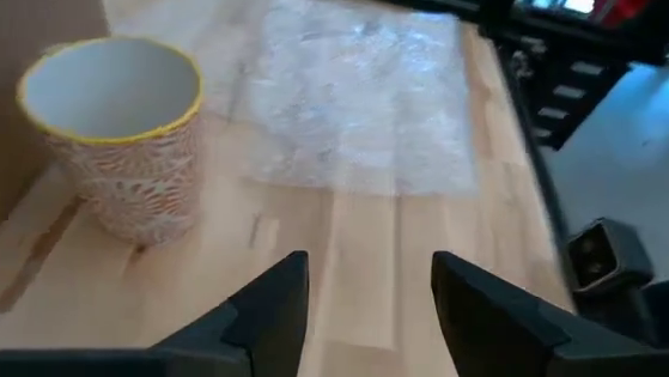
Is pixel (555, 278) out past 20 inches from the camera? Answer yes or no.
No.
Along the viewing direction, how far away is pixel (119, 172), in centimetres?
About 18.3 centimetres.
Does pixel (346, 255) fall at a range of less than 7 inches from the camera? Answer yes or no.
No.
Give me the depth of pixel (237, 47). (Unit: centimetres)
About 39.2 centimetres.
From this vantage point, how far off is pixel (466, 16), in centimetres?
About 53.9 centimetres.
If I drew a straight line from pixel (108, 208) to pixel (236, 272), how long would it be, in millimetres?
About 80 millimetres.
